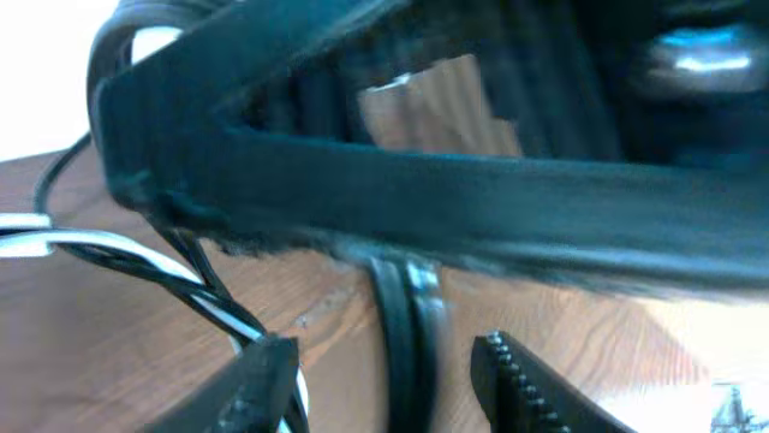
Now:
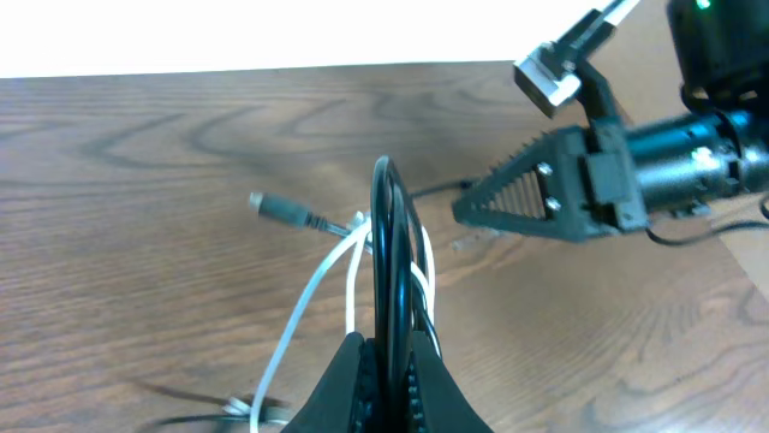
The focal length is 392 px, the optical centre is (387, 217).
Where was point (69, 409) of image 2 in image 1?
out of view
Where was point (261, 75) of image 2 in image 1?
out of view
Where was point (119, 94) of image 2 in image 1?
out of view
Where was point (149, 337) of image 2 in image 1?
out of view
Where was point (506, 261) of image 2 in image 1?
[367, 319]
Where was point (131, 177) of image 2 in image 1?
out of view
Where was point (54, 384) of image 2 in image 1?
out of view
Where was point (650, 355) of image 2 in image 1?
hidden
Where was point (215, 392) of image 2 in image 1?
out of view
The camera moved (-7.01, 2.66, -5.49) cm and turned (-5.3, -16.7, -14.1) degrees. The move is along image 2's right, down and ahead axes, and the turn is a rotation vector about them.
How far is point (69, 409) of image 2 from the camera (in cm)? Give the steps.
Match in image 1: out of view, so can't triangulate
Depth by eye ≈ 29.6 cm
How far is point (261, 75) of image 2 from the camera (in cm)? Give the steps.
Match in image 1: out of view, so can't triangulate
Depth by eye ≈ 51.2 cm
